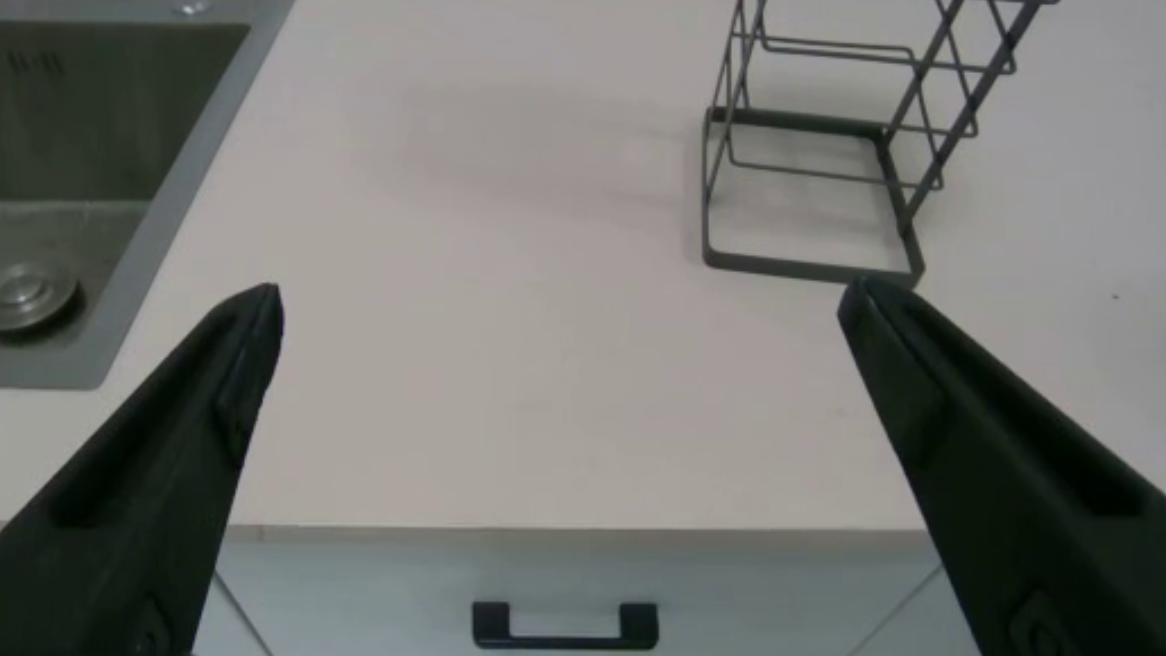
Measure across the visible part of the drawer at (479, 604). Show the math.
Actual size ≈ 36.1 cm
Edges: (238, 602), (895, 608)
Size in the image = √((895 − 238)² + (608 − 602)²) = 657 px
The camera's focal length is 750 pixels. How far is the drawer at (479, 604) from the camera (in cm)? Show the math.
Distance from the camera = focal length × actual size ÷ size in the image = 750 × 36.1 ÷ 657 = 41.2 cm
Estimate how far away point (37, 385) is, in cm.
35.7
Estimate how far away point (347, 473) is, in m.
0.328
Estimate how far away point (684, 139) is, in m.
0.502
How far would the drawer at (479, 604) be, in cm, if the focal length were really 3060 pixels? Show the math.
Distance from the camera = focal length × actual size ÷ size in the image = 3060 × 36.1 ÷ 657 = 168.1 cm
